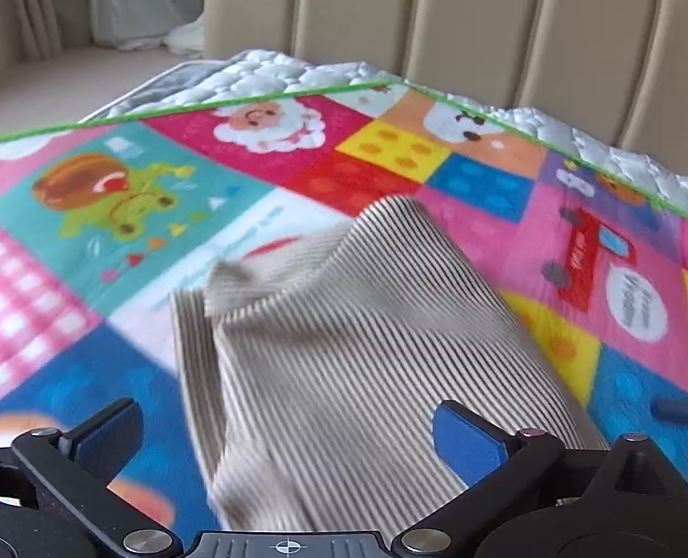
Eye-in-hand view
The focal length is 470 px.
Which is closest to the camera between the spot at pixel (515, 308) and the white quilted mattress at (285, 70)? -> spot at pixel (515, 308)
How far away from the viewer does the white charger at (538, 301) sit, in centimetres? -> Not visible.
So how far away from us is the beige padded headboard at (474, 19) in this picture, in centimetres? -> 61.3
